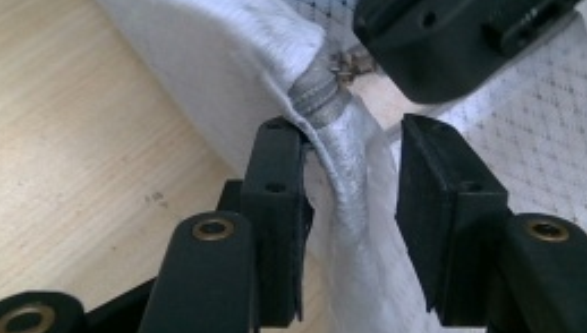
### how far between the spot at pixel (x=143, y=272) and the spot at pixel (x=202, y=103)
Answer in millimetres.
55 mm.

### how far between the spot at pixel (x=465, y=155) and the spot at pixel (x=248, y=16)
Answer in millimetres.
58 mm.

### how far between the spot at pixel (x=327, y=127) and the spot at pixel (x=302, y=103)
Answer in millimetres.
7 mm.

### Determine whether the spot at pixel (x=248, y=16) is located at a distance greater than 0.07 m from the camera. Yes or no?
Yes.

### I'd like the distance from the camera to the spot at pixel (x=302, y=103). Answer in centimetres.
9.8 cm.

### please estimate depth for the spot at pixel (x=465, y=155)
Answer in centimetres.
9.0 cm.

